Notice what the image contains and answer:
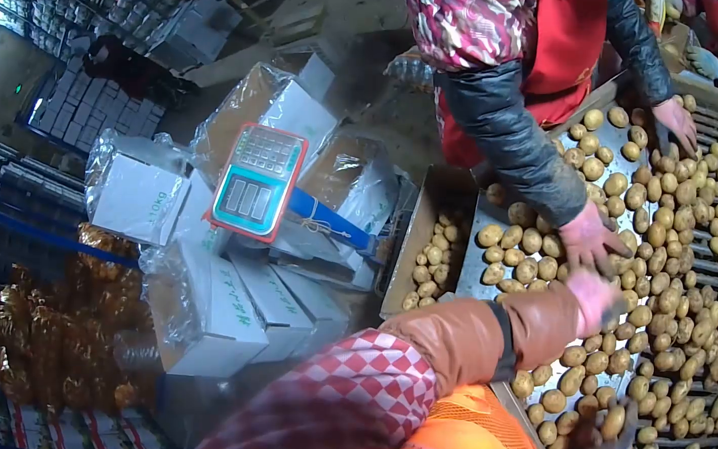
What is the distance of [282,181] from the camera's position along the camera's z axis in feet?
2.077

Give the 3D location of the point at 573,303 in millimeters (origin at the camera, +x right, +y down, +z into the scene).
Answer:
(280, 102, 326)

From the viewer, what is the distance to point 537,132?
16.01 inches

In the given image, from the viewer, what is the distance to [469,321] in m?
0.318

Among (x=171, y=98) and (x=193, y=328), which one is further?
(x=171, y=98)

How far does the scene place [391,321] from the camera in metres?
0.323

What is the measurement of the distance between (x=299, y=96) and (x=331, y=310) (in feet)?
3.098

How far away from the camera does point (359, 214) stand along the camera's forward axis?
1033 mm

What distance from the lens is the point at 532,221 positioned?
1.813 feet

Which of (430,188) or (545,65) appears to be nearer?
(545,65)

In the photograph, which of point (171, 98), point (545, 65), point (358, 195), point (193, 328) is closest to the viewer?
point (545, 65)

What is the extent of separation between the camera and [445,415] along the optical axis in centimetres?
26.6

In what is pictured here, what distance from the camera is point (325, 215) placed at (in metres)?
0.948

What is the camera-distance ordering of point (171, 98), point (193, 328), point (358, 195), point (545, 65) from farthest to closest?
point (171, 98) → point (358, 195) → point (193, 328) → point (545, 65)

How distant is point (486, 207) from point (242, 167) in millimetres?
532

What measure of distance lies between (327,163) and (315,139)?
0.508ft

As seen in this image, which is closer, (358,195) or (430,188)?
(430,188)

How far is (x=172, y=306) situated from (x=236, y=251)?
0.360 meters

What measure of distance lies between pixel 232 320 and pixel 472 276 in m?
0.702

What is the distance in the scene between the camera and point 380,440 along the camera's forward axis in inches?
6.21

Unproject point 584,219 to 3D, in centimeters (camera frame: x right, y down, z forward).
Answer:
(39.7, -0.8, 44.1)

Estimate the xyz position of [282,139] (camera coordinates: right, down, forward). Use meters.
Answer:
(-0.167, -0.188, 0.656)

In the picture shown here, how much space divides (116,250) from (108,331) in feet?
1.731
